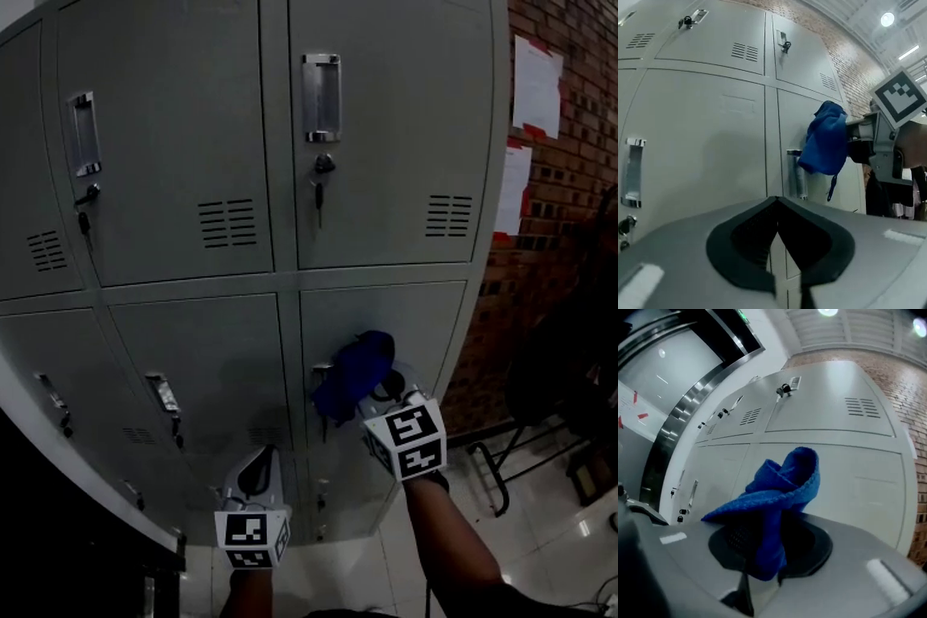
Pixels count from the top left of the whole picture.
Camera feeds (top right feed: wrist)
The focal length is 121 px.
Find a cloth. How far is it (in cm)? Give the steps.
Location: (826, 142)
Opposite edges: (805, 141), (845, 156)
Apparent size = √((845 - 805)² + (156 - 141)²) = 43 px
True size ≈ 7.4 cm
Depth = focal length × true size / apparent size = 121 × 7.4 / 43 = 20.8 cm
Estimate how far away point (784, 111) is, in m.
0.267
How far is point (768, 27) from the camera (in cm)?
35.8
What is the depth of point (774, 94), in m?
0.270
